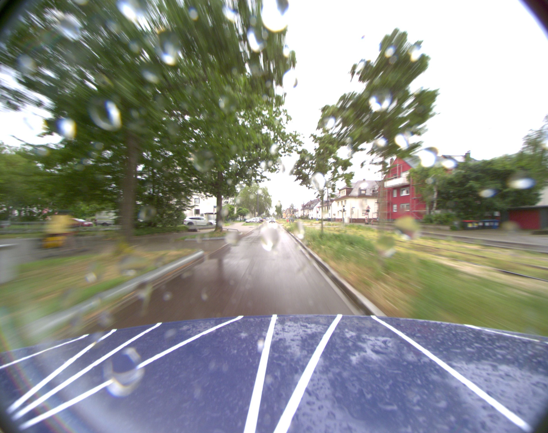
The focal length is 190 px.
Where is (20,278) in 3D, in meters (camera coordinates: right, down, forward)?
(-6.08, 1.44, 4.60)

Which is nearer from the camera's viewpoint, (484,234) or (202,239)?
(202,239)

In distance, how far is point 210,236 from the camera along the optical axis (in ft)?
47.0

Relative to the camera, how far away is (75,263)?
5.98m

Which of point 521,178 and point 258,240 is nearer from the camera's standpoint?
point 258,240

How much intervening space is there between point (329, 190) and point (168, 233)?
14.5 meters

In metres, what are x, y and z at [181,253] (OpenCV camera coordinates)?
(-3.84, 1.41, 7.90)

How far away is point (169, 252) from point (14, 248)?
26.2 feet

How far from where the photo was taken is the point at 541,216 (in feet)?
62.8

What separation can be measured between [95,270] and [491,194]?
32.2m

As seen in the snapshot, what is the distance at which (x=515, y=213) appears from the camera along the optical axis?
69.6 feet

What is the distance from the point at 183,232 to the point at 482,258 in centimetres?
2160

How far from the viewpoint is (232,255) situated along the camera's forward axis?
8769mm

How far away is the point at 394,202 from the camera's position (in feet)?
115

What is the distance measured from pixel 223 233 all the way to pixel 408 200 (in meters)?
31.3

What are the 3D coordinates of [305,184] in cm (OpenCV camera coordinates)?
(179, -200, 1141)

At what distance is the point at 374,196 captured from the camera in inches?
1938

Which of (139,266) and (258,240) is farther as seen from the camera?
(258,240)

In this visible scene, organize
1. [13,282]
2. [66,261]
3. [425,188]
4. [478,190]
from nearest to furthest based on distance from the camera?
1. [13,282]
2. [66,261]
3. [478,190]
4. [425,188]

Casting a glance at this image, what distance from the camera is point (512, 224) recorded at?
70.5ft

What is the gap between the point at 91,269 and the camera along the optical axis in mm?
5027

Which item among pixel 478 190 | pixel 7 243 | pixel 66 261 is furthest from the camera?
pixel 478 190

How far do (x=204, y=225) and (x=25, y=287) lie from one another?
84.5ft
